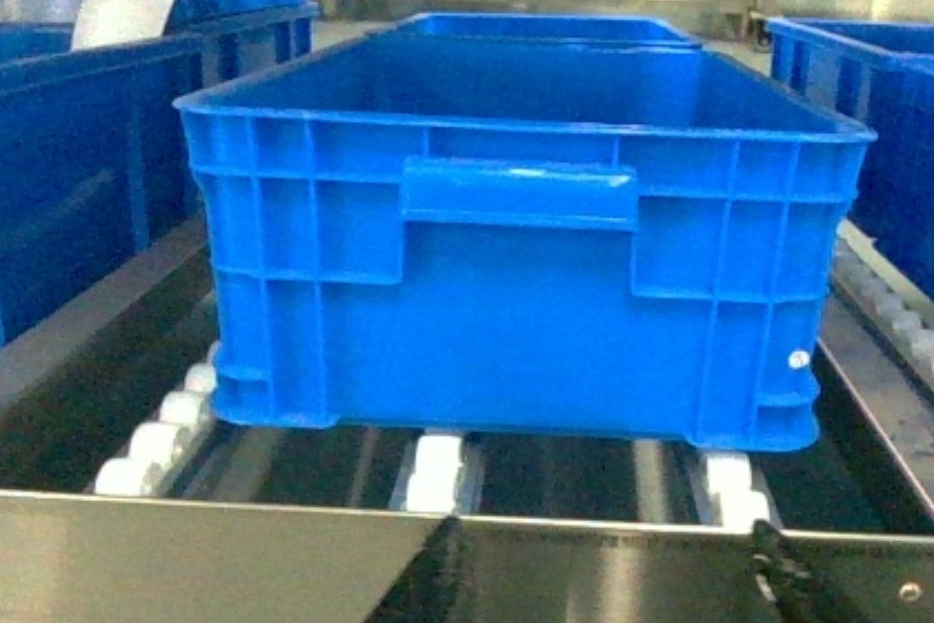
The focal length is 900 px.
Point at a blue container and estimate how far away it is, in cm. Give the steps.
Pixel: (477, 232)
Edge pixels: (210, 222), (830, 254)
Apparent span = sqrt((830 - 210)**2 + (254 - 222)**2) = 621 px
Actual span ~ 28.8 cm
Distance from the camera = focal length * actual span / apparent span = 900 * 28.8 / 621 = 41.7 cm
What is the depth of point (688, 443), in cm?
45.2
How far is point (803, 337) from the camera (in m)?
0.432
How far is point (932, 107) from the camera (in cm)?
68.6
